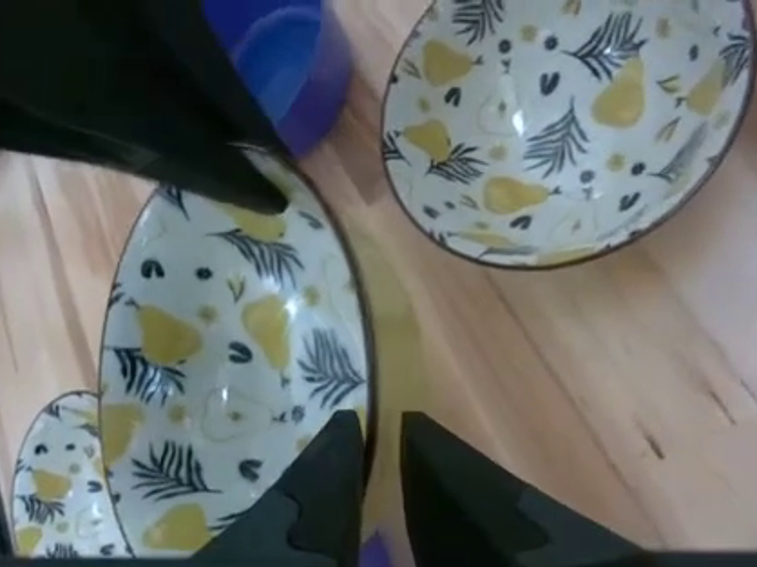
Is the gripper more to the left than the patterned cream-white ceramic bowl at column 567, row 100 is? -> Yes
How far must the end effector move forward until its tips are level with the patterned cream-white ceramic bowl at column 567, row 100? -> 16cm
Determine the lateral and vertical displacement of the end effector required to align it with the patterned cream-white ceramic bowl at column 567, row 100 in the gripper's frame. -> Right: 9cm, up: 6cm
